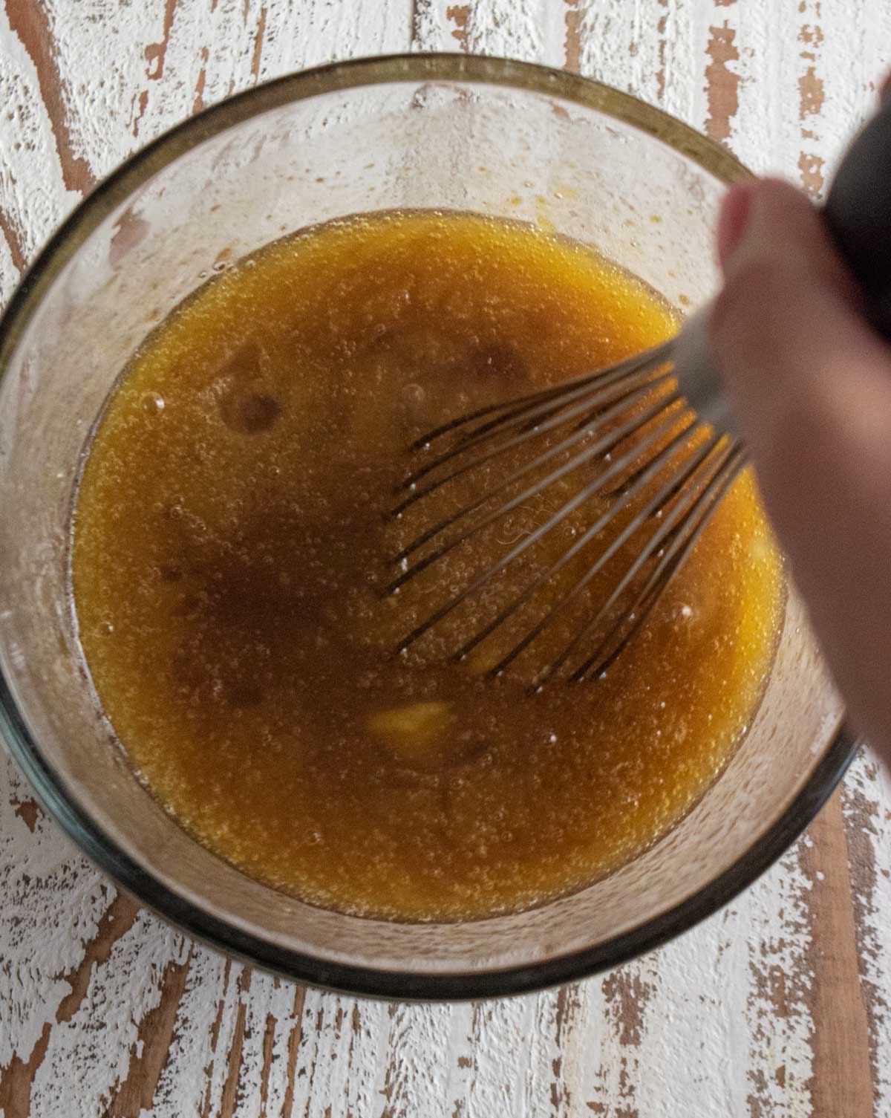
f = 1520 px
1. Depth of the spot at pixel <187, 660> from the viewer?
The camera is 34.4 centimeters from the spot at pixel <187, 660>.
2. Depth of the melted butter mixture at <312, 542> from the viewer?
The camera is 34.7 centimeters from the melted butter mixture at <312, 542>.
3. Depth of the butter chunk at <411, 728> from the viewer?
The camera is 34.1 centimeters from the butter chunk at <411, 728>.
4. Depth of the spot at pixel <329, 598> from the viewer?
The camera is 34.5 centimeters from the spot at pixel <329, 598>.
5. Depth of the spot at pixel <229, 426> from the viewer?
The camera is 35.3 centimeters from the spot at pixel <229, 426>.
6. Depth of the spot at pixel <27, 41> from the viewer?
The camera is 37.5 centimeters from the spot at pixel <27, 41>.
